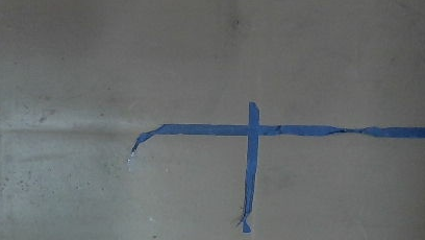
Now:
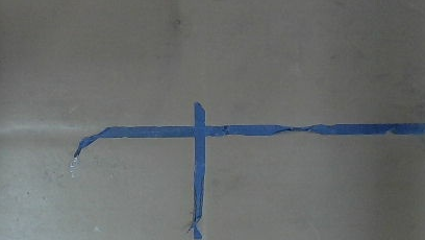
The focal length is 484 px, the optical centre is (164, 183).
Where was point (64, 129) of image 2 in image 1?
[122, 125]
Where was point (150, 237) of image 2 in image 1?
[201, 229]
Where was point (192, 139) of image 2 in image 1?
[245, 137]
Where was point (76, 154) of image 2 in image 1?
[134, 149]
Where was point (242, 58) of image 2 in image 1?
[299, 59]
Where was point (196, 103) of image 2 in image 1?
[251, 103]
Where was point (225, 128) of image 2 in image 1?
[278, 128]
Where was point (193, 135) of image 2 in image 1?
[246, 133]
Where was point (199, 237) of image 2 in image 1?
[248, 231]
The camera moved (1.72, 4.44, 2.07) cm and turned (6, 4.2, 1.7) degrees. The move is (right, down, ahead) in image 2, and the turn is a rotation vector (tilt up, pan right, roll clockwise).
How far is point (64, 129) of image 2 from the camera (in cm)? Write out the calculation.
Match in image 1: (122, 125)
Lens distortion: small
Corrected for the turn = (122, 125) rotated by (-6, -4.2, -1.7) degrees = (85, 177)
Parallax in y = 177 − 129 = 48 px
Pixels from centre = 177 − 183 = -6 px
Depth = (focal length × move down − pixels from centre × move ahead) / parallax = (484 × 4.44 − (-6) × 2.07) / 48 = (2148.96 − (-12.42)) / 48 = 2161.38 / 48 = 45.0 cm
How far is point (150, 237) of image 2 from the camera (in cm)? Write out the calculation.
Match in image 1: (201, 229)
Lens distortion: small
Corrected for the turn = (201, 229) rotated by (-6, -4.2, -1.7) degrees = (168, 280)
Parallax in y = 280 − 237 = 43 px
Pixels from centre = 280 − 183 = 97 px
Depth = (focal length × move down − pixels from centre × move ahead) / parallax = (484 × 4.44 − 97 × 2.07) / 43 = (2148.96 − 200.79) / 43 = 1948.17 / 43 = 45.3 cm
